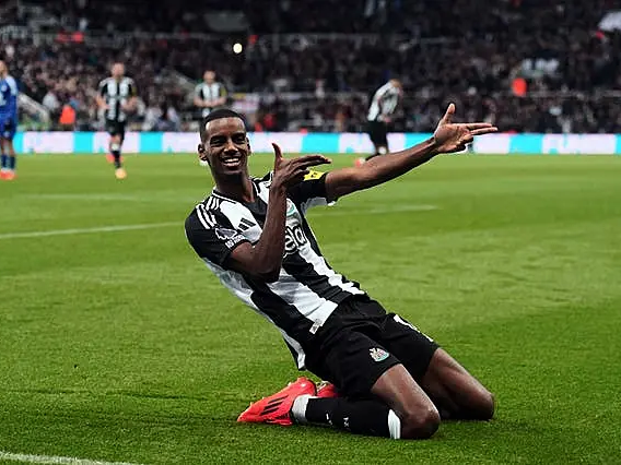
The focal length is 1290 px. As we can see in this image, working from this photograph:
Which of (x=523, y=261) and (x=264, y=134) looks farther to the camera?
(x=264, y=134)

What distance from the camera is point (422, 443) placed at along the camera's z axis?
558cm

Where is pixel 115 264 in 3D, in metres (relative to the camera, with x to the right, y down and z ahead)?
(-1.83, 0.30, 12.07)

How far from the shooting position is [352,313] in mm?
6149

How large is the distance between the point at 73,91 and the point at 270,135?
8795 millimetres

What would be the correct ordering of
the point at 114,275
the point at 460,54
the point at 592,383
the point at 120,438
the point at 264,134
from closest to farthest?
the point at 120,438
the point at 592,383
the point at 114,275
the point at 264,134
the point at 460,54

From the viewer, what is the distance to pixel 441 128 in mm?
5966

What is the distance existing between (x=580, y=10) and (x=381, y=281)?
50161mm

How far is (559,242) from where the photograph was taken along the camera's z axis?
14.8 meters

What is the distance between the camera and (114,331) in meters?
8.51

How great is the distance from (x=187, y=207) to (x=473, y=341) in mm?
11218

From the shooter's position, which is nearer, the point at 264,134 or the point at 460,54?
the point at 264,134

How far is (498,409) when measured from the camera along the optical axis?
6.28 metres

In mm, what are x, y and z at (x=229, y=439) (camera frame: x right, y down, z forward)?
(-350, 891, 5538)

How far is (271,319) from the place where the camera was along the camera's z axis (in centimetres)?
614

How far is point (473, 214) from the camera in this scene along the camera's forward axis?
60.5 feet

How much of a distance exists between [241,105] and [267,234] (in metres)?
46.5

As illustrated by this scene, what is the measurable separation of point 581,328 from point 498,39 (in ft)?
164

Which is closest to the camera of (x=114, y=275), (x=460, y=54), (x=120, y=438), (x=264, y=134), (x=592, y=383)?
(x=120, y=438)

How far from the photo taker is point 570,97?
51151 millimetres

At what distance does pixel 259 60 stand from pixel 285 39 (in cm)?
313

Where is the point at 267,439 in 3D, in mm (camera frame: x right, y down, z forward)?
(-188, 901, 5601)

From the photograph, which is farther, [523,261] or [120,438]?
[523,261]
